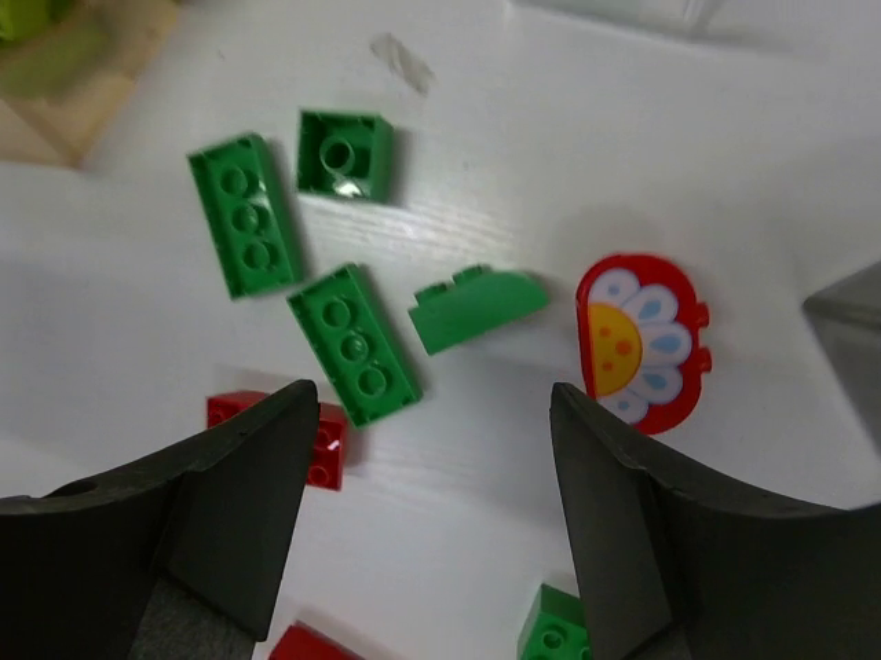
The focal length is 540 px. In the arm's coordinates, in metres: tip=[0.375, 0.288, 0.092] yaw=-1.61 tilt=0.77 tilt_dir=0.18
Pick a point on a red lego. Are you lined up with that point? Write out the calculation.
Red lego: pixel (298, 635)
Where the gripper would land, going straight down: (480, 349)
Gap right in the picture ≈ -0.086 m
Gap up in the picture ≈ -0.138 m
Picture right, in the arm's axes = (cos(yaw), sin(yaw)) = (cos(-1.61), sin(-1.61)) = (-0.039, -0.999)
Picture up, in the arm's axes = (-sin(yaw), cos(yaw)) = (0.999, -0.039)
Move = gap right × picture right + gap up × picture up = -0.086 × (-0.039, -0.999) + (-0.138) × (0.999, -0.039) = (-0.135, 0.091) m
New position = tip + move = (0.375, 0.288) + (-0.135, 0.091) = (0.240, 0.379) m
Length of the move = √((-0.135)² + 0.091²) = 0.163 m
Lined up (within 0.02 m)? 0.163 ≥ 0.02, so no
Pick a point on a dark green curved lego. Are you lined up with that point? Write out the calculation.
Dark green curved lego: pixel (485, 299)
Where the gripper would land, going straight down: (480, 349)
Gap right in the picture ≈ 0.007 m
Gap up in the picture ≈ 0.023 m
Picture right, in the arm's axes = (cos(yaw), sin(yaw)) = (cos(-1.61), sin(-1.61)) = (-0.039, -0.999)
Picture up, in the arm's axes = (-sin(yaw), cos(yaw)) = (0.999, -0.039)
Move = gap right × picture right + gap up × picture up = 0.007 × (-0.039, -0.999) + 0.023 × (0.999, -0.039) = (0.023, -0.008) m
New position = tip + move = (0.375, 0.288) + (0.023, -0.008) = (0.398, 0.280) m
Length of the move = √(0.023² + (-0.008)²) = 0.024 m
Lined up (within 0.02 m)? 0.024 ≥ 0.02, so no
